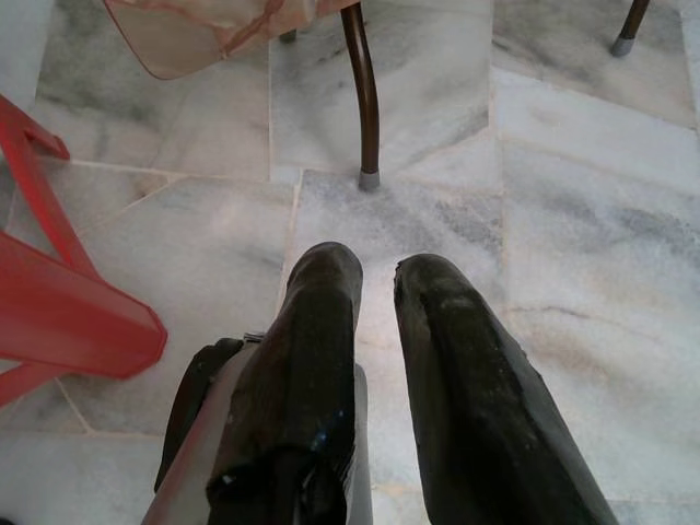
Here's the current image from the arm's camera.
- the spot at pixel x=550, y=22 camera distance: 28.7 in.
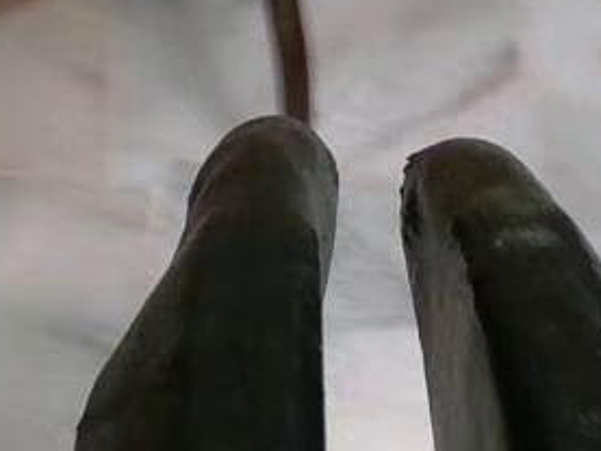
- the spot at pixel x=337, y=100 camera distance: 25.9 in.
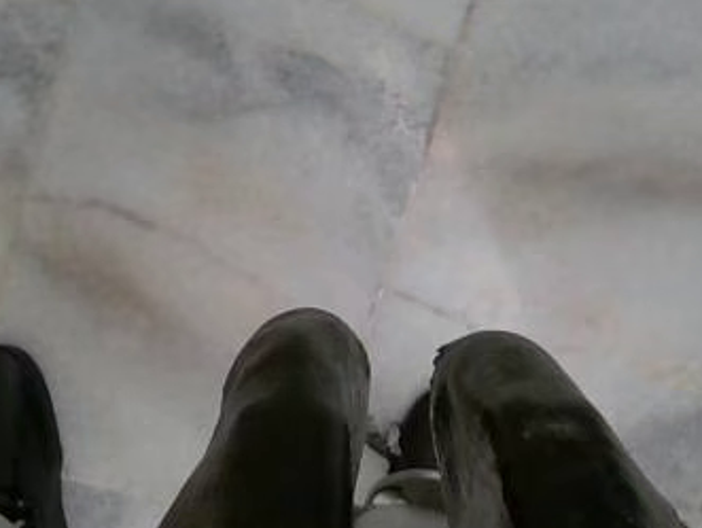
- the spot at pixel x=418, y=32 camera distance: 26.6 in.
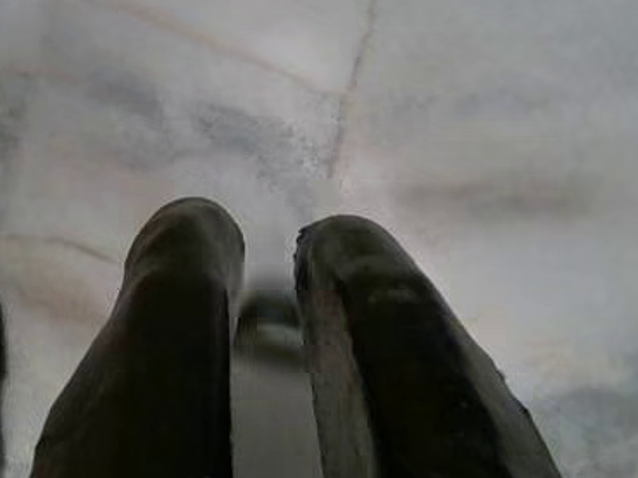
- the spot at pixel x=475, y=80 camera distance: 26.2 in.
